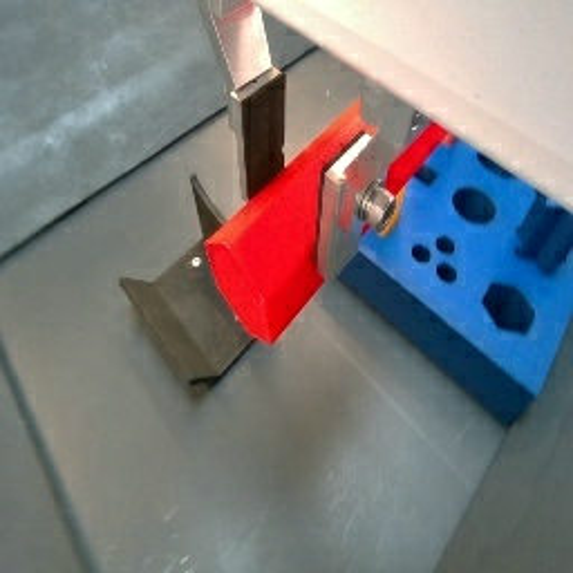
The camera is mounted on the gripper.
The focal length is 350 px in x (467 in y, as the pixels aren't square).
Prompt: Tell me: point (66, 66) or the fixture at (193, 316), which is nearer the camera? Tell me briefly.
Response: The nearer one is the fixture at (193, 316).

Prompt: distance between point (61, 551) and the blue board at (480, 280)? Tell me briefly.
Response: About 380 mm, straight-line.

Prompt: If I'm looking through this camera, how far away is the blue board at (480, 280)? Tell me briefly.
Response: That's 317 mm.

